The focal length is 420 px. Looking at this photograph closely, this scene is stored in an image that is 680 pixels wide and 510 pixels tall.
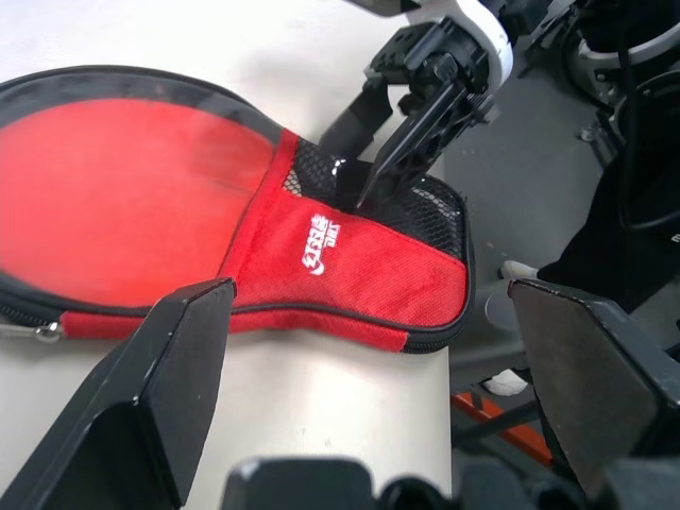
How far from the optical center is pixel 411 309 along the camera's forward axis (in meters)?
0.20

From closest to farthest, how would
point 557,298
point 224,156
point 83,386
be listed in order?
point 83,386 → point 557,298 → point 224,156

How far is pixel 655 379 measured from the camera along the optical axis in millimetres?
60

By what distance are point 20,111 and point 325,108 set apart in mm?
192

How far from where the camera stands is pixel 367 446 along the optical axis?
18.1cm

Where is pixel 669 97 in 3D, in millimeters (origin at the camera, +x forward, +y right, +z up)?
(249, 199, 97)

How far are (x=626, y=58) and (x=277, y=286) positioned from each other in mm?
253

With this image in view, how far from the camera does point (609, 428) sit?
0.07m

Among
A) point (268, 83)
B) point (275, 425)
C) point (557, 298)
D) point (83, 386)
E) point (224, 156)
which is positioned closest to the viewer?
point (83, 386)

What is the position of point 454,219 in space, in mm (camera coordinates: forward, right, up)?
(242, 66, 22)

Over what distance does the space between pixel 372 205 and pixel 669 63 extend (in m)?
0.21

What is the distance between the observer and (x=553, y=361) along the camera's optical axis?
3.35 inches

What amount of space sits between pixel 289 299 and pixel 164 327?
0.395 ft

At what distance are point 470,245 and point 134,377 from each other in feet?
0.68

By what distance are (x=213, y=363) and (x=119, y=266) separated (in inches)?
4.79

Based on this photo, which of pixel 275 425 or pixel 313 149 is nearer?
pixel 275 425

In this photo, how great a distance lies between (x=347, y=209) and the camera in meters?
0.23

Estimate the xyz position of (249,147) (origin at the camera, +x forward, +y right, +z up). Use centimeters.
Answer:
(23.9, -5.3, 6.3)

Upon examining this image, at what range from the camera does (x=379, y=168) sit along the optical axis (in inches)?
8.01

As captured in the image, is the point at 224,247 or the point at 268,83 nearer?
the point at 224,247

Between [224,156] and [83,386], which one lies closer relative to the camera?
[83,386]

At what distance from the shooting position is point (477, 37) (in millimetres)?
200

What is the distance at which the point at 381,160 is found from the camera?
20.2 cm
